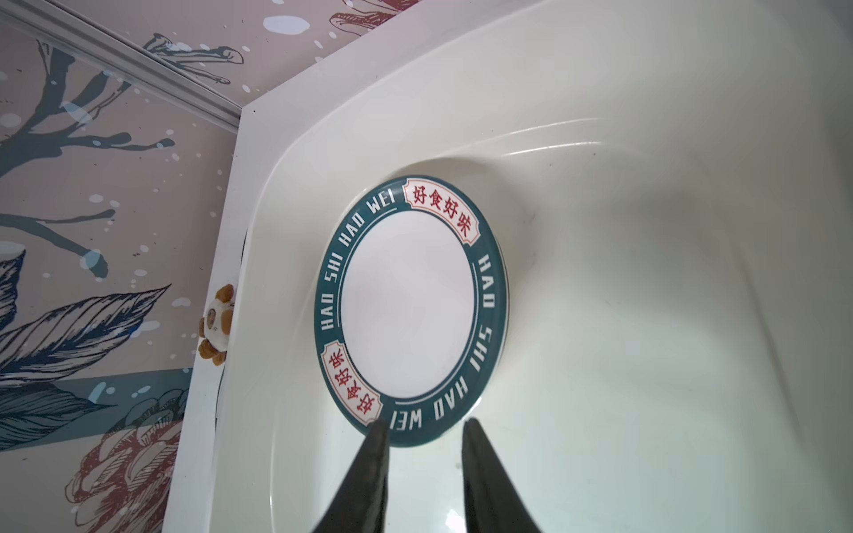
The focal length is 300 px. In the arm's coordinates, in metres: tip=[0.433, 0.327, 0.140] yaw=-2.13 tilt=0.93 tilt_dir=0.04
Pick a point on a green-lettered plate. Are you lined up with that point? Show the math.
Green-lettered plate: at (411, 313)
Spot straight below the gripper: (535, 388)
Gap right in the picture ≈ -0.080 m
Gap up in the picture ≈ 0.047 m
Picture right, in the arm's axes = (cos(yaw), sin(yaw)) = (cos(-2.13), sin(-2.13)) = (-0.531, -0.848)
Picture up, in the arm's axes = (-sin(yaw), cos(yaw)) = (0.848, -0.531)
Move = gap right × picture right + gap up × picture up = -0.080 × (-0.531, -0.848) + 0.047 × (0.848, -0.531) = (0.082, 0.043) m
Goal = tip + move = (0.433, 0.327) + (0.082, 0.043) = (0.515, 0.370) m
Distance to move = √(0.082² + 0.043²) = 0.093 m
Lined up (within 0.02 m)? 0.093 ≥ 0.02, so no
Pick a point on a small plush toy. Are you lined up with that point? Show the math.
Small plush toy: at (214, 323)
Spot straight below the gripper: (535, 388)
Gap right in the picture ≈ -0.407 m
Gap up in the picture ≈ 0.053 m
Picture right, in the arm's axes = (cos(yaw), sin(yaw)) = (cos(-2.13), sin(-2.13)) = (-0.531, -0.848)
Picture up, in the arm's axes = (-sin(yaw), cos(yaw)) = (0.848, -0.531)
Move = gap right × picture right + gap up × picture up = -0.407 × (-0.531, -0.848) + 0.053 × (0.848, -0.531) = (0.261, 0.317) m
Goal = tip + move = (0.433, 0.327) + (0.261, 0.317) = (0.694, 0.644) m
Distance to move = √(0.261² + 0.317²) = 0.411 m
Lined up (within 0.02 m)? 0.411 ≥ 0.02, so no
